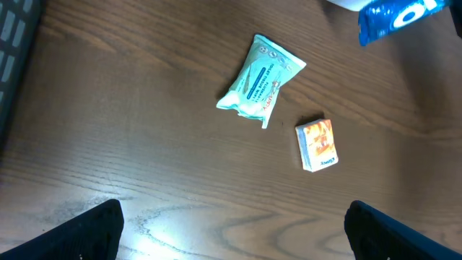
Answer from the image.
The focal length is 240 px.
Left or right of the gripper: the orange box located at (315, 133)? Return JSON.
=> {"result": "right"}
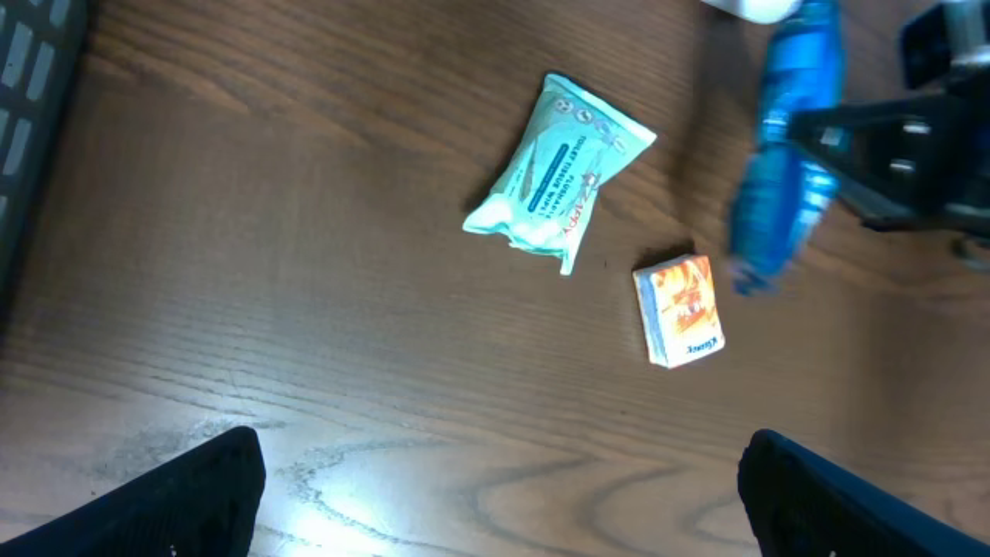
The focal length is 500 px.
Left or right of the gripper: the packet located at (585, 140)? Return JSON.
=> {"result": "right"}
